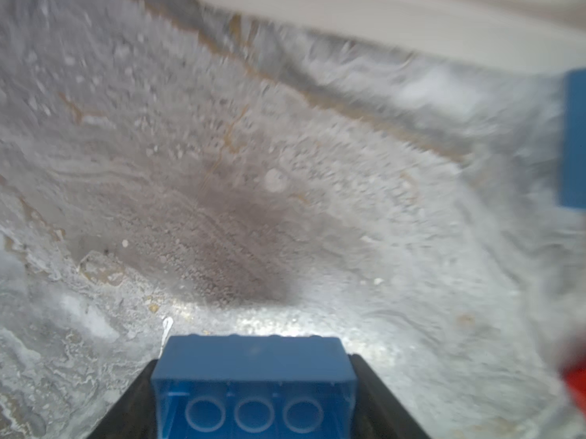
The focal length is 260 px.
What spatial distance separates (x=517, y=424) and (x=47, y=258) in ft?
0.884

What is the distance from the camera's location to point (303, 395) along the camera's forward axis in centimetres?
8.3

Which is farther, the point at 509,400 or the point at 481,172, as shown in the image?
the point at 509,400

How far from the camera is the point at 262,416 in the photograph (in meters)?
0.084

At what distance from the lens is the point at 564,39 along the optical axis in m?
0.128

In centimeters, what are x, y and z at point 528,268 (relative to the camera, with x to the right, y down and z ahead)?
(11.7, 2.3, 15.4)

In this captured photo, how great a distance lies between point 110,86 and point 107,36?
0.018 m

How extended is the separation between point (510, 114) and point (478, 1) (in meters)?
0.047

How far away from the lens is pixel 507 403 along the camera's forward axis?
6.66 inches

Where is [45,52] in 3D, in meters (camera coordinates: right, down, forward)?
(-0.104, -0.066, 0.097)

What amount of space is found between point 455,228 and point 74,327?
19.6 centimetres

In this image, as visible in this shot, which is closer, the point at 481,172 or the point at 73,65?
the point at 73,65

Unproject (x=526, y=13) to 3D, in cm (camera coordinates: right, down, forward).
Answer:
(9.4, -7.9, 12.6)

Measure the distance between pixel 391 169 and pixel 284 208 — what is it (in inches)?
2.06

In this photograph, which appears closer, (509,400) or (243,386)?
(243,386)

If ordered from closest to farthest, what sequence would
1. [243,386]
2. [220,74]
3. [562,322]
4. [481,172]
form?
[243,386] → [220,74] → [481,172] → [562,322]

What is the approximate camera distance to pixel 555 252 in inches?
6.09

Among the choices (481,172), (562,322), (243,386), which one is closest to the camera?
(243,386)

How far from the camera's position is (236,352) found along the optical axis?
88 millimetres

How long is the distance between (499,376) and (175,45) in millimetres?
228

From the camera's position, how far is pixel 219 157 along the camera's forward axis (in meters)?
0.117

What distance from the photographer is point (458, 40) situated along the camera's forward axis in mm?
120

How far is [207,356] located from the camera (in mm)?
85
